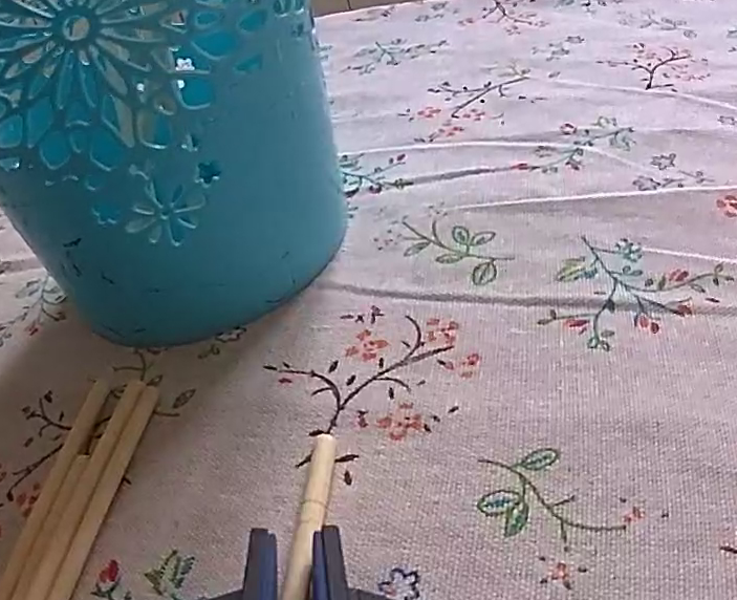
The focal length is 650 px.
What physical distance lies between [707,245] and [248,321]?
0.455 feet

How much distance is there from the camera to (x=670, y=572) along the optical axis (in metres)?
0.106

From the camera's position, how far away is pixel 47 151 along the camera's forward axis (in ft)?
0.456

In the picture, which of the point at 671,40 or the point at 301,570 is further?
the point at 671,40

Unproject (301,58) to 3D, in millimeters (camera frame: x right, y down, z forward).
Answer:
(-17, -66, 165)

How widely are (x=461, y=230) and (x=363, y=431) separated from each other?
8.0 centimetres

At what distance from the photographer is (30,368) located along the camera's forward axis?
0.195 metres

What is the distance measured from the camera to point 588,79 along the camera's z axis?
0.872 ft

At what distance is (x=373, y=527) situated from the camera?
0.128 meters

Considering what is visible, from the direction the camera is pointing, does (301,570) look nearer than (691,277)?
Yes

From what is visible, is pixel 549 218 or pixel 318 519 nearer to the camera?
pixel 318 519

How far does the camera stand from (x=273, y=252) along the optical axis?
0.594 ft

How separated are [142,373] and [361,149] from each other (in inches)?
4.97

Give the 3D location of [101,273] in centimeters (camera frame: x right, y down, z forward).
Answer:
(-7.4, -0.9, 16.9)

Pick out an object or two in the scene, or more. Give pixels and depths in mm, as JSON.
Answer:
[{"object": "floral tablecloth", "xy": [660, 320], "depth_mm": 155}, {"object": "teal perforated basket", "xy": [124, 112], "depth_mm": 137}, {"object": "single chopstick", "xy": [308, 505], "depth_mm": 133}]

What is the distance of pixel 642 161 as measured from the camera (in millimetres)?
211

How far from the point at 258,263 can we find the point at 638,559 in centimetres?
12.4

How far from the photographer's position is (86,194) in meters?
0.148
